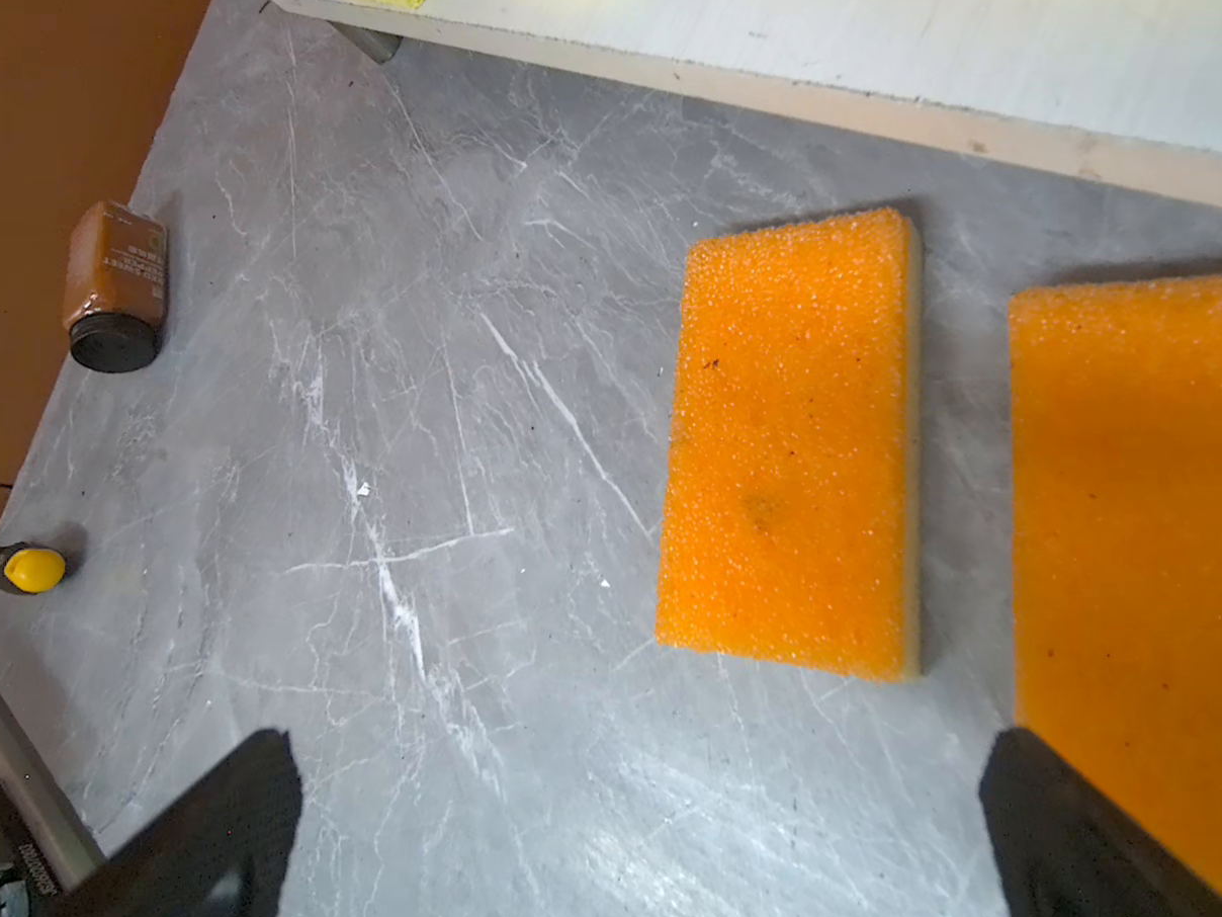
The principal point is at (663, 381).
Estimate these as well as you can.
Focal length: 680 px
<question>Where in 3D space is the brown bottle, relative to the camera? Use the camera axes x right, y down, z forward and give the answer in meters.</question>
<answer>(-0.341, -0.058, 0.434)</answer>
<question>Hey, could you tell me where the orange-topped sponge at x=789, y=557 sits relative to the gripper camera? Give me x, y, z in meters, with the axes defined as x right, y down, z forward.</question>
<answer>(0.036, 0.044, 0.178)</answer>
